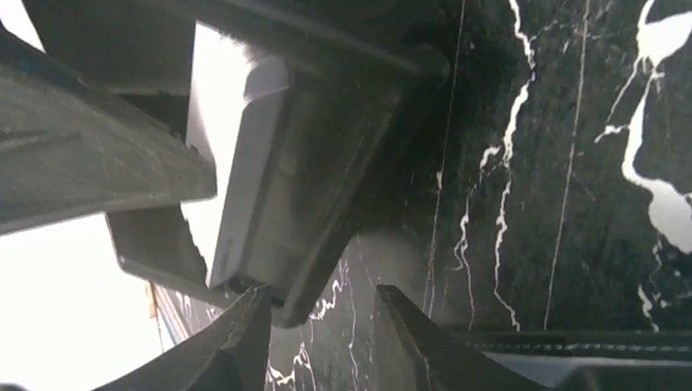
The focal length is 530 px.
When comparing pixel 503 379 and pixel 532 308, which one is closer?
pixel 503 379

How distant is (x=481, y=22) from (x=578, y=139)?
3.7 cm

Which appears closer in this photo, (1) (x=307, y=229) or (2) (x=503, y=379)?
(2) (x=503, y=379)

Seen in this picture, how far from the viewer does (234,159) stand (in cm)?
13.1

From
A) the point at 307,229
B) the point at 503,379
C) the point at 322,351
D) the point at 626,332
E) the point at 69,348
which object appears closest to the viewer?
the point at 503,379

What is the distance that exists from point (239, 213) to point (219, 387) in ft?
0.19

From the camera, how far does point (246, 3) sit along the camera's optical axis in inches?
4.19

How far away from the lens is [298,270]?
162 millimetres

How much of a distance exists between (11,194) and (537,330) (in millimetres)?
139

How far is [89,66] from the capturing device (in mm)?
180

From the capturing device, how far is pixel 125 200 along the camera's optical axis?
0.14m

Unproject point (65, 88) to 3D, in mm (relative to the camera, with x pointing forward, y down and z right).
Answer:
(120, -24, -64)

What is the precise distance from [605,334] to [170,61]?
15.1 centimetres

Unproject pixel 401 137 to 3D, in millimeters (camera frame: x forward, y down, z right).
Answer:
(127, -14, 13)

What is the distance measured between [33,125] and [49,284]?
641 mm

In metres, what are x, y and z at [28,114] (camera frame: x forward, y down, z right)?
(0.122, -0.019, -0.074)

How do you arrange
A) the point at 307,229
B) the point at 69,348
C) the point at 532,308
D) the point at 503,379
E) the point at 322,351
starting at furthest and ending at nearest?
the point at 69,348 → the point at 322,351 → the point at 307,229 → the point at 532,308 → the point at 503,379

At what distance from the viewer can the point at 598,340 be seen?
0.11 m

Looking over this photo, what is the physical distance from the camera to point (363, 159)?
131 millimetres

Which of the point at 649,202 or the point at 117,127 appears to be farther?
the point at 117,127

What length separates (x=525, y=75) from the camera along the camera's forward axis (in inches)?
4.56

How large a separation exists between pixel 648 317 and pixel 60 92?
0.13 metres

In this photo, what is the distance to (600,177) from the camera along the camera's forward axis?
10.4 cm
